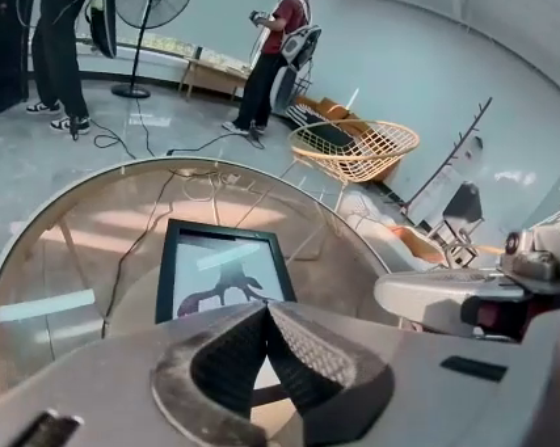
So how far away from us is the point at x=390, y=213 in this picture? A rough figure will do. Answer: 2.2 m
From the camera, how far is the low bench at x=215, y=68? A rough figure will do. Answer: 1.8 m
does the point at x=262, y=123 exceed 4 m in distance from the camera
Answer yes or no. Answer: No
How far does the camera sit from the point at x=379, y=45? A rough figure will do. Answer: 2.2 m
Find the depth of the point at x=371, y=182. A rough figure will do. Answer: 2.8 m
The point at x=286, y=211 closer than 0.9 m to the lens? Answer yes or no. Answer: Yes
What's the distance to the point at x=420, y=136 from the camera position? A rough figure will do. Answer: 2.3 m
distance the low bench at x=215, y=68 and the point at x=390, y=213
A rough figure will do. Answer: 2.6 m
